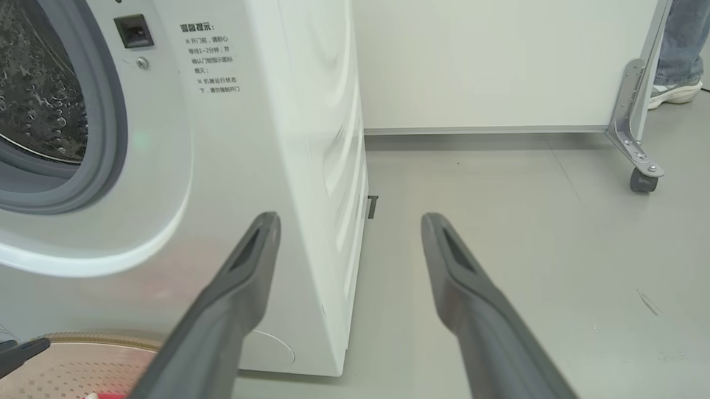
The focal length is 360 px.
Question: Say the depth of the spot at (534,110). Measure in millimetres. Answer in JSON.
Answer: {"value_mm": 856}

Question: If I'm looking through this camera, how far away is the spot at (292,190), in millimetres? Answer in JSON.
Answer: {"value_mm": 291}

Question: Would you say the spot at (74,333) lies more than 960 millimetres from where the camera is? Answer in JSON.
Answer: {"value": false}

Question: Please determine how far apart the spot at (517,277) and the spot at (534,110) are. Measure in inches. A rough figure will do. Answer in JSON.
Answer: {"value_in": 17}

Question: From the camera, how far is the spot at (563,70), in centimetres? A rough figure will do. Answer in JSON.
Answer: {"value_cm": 79}

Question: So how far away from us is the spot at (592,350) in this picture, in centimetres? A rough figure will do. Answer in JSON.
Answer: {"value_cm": 51}

